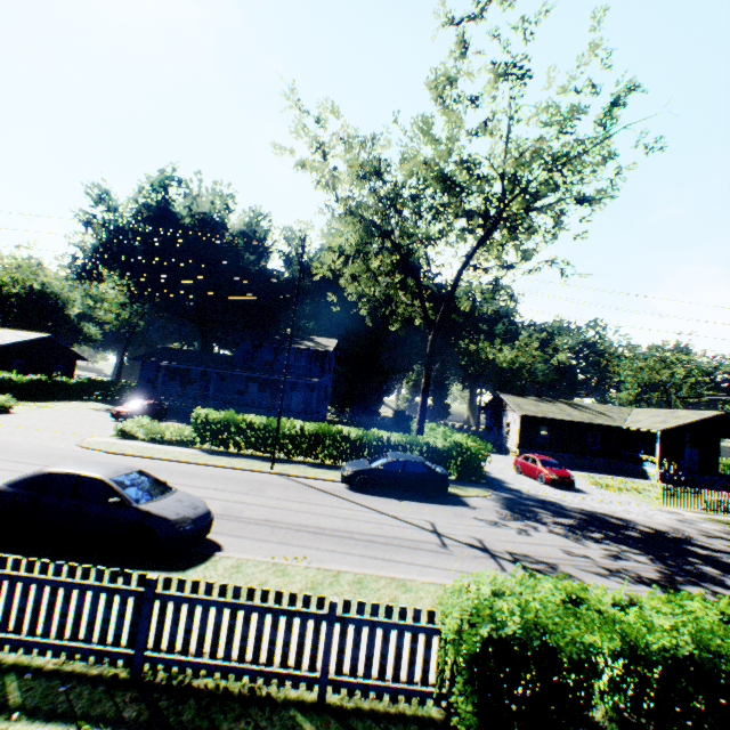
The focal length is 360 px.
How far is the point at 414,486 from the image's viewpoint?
1634 centimetres

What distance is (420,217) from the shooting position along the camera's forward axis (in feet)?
65.9

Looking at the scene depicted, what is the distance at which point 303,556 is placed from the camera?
9.05 metres

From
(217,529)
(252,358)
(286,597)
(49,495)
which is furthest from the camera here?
(252,358)

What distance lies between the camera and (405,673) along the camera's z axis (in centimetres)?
543

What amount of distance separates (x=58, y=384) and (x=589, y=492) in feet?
160

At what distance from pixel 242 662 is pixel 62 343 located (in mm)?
49937

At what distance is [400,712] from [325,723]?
1.03 meters

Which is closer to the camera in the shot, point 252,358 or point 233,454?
point 233,454

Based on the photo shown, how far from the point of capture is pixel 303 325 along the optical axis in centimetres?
7750

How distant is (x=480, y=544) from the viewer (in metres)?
11.4

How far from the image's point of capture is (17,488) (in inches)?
318

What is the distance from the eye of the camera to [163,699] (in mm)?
4605

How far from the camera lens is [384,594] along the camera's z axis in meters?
7.55

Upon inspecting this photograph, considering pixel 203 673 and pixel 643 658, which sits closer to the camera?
pixel 643 658

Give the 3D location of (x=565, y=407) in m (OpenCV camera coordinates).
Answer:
(21.41, 4.57, 39.03)

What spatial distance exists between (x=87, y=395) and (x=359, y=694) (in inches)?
1939

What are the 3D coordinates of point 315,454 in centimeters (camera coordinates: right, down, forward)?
(-282, 509, 2073)

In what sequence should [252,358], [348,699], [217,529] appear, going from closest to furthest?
[348,699] → [217,529] → [252,358]

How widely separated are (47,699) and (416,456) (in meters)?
14.3

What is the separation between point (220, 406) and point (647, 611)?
115 feet

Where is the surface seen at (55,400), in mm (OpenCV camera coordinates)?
(-31021, 3599, 36562)

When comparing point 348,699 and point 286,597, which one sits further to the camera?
point 286,597
